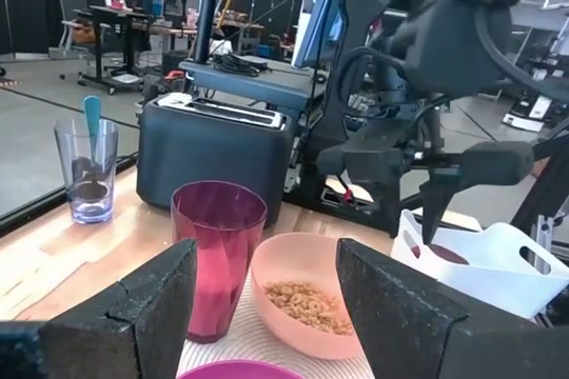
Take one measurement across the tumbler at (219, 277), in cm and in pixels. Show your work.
Actual span ~ 16.6 cm
Endpoints: (219, 181), (219, 338)
Apparent span = 338 - 181 = 157 px
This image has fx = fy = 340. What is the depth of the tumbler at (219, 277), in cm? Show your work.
Depth = focal length * actual span / apparent span = 340 * 16.6 / 157 = 35.9 cm
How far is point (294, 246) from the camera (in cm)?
46.3
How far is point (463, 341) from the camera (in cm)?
5.5
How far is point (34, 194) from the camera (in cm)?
204.2
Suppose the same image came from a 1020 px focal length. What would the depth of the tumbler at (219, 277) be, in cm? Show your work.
Depth = focal length * actual span / apparent span = 1020 * 16.6 / 157 = 107.8 cm
